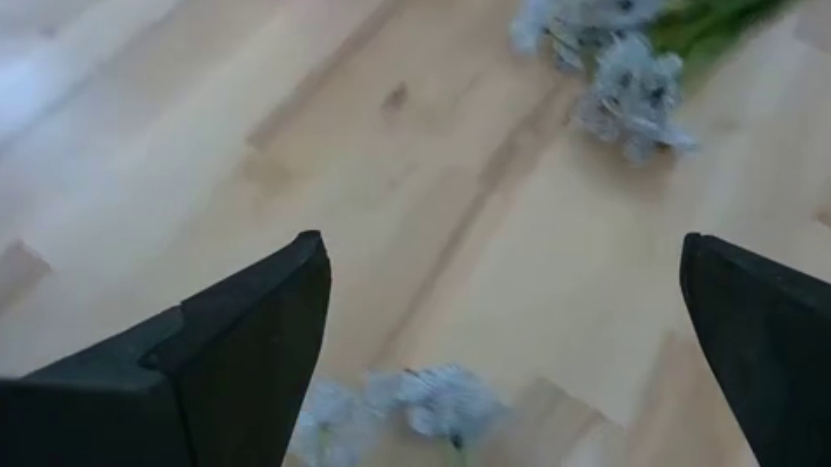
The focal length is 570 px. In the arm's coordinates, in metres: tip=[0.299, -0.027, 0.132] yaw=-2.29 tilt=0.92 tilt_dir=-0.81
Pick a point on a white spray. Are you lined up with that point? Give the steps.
White spray: at (619, 39)
Spot straight below the gripper: (450, 382)
Error right in the image ~ 0.090 m
Error up in the image ~ 0.178 m
Image right, in the arm's axes = (cos(yaw), sin(yaw)) = (cos(-2.29), sin(-2.29)) = (-0.659, -0.752)
Image up, in the arm's axes = (-sin(yaw), cos(yaw)) = (0.752, -0.659)
Move = error right * image right + error up * image up = 0.090 * (-0.659, -0.752) + 0.178 * (0.752, -0.659) = (0.075, -0.185) m
Goal = tip + move = (0.299, -0.027) + (0.075, -0.185) = (0.374, -0.212) m
Distance to move = sqrt(0.075**2 + (-0.185)**2) = 0.200 m
Lined up (within 0.02 m)? 0.200 >= 0.02, so no
